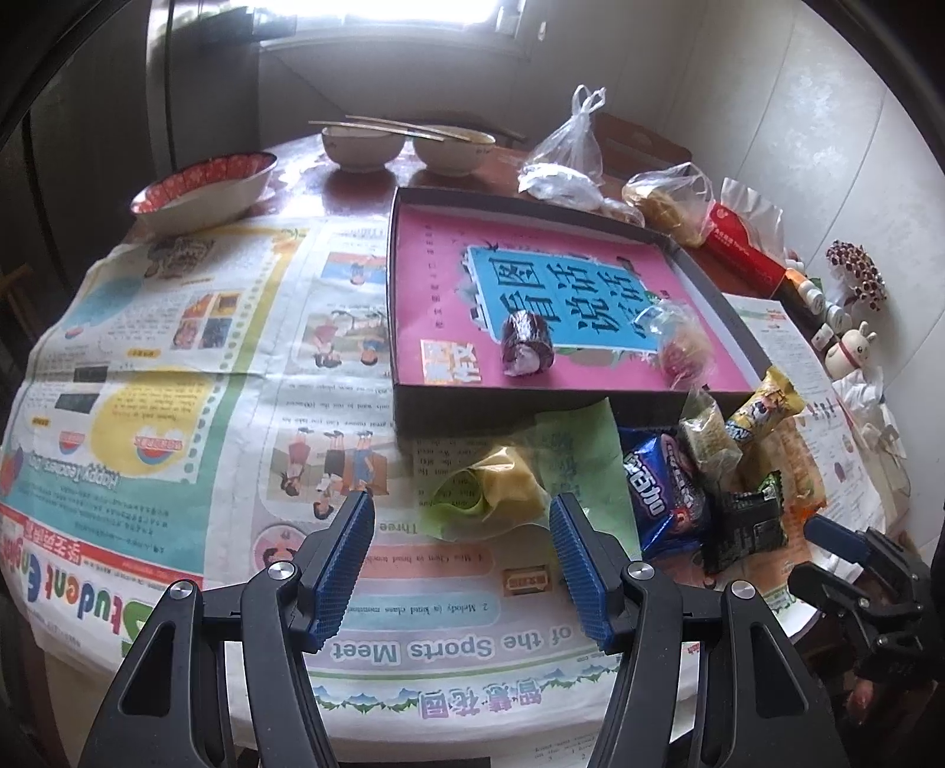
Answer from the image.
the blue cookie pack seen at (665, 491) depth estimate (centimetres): 14
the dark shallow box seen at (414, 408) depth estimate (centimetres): 16
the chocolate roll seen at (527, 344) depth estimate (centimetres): 18
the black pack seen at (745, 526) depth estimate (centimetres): 15
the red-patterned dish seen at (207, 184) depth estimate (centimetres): 30
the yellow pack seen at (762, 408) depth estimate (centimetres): 17
